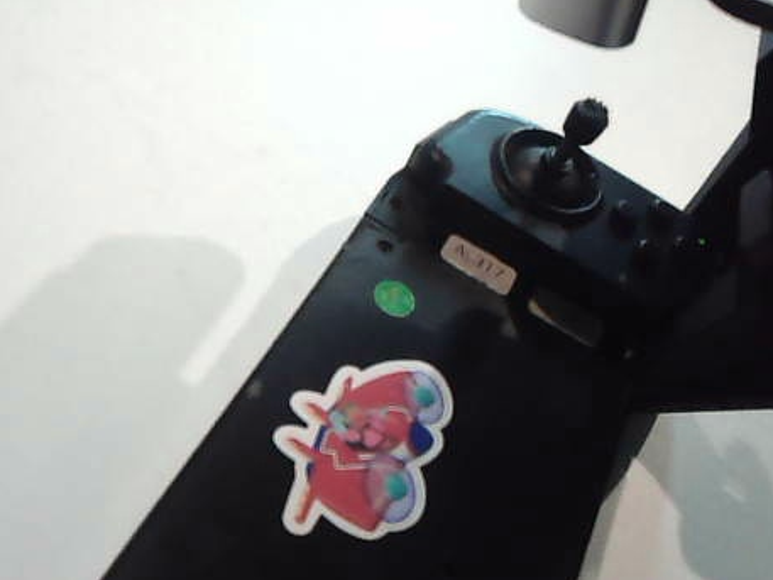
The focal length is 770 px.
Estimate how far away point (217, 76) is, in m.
0.225
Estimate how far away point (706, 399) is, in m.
0.183
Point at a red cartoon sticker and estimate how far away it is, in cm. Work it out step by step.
Pixel: (364, 445)
Endpoints: (279, 449), (440, 449)
Span in pixels = 440 - 279 = 161 px
Actual span: about 3.5 cm
Depth = focal length * actual span / span in pixels = 770 * 3.5 / 161 = 16.7 cm
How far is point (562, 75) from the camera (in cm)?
29.1
